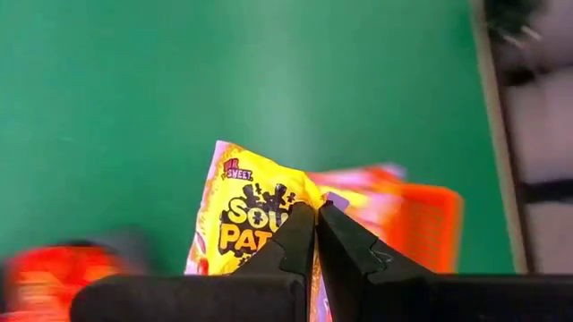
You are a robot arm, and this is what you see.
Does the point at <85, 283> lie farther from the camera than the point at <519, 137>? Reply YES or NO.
NO

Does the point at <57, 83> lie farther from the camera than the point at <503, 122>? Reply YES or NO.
NO

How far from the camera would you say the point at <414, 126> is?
around 31.7 centimeters

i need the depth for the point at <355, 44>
around 30.7 centimeters

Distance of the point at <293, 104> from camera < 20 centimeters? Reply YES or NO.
NO

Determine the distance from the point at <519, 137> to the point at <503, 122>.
around 2.7 centimeters

